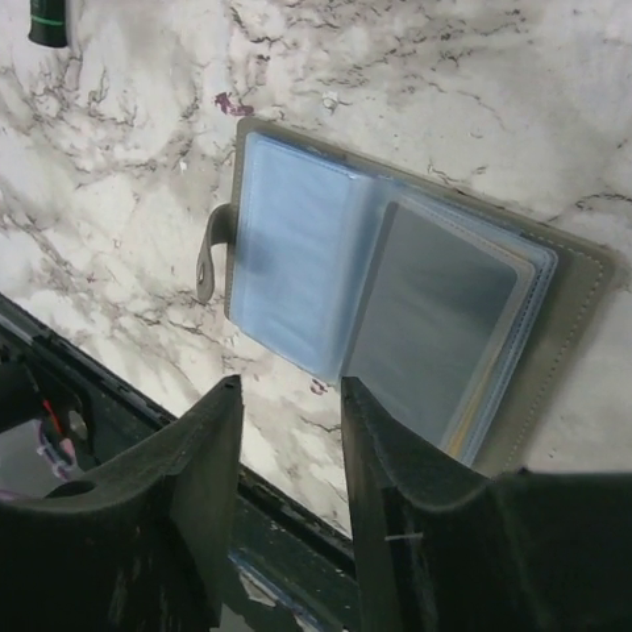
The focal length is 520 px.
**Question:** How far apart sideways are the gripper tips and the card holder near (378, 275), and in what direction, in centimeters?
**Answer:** 3.3 centimeters to the right

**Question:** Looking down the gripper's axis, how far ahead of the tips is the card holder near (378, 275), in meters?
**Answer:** 0.065 meters

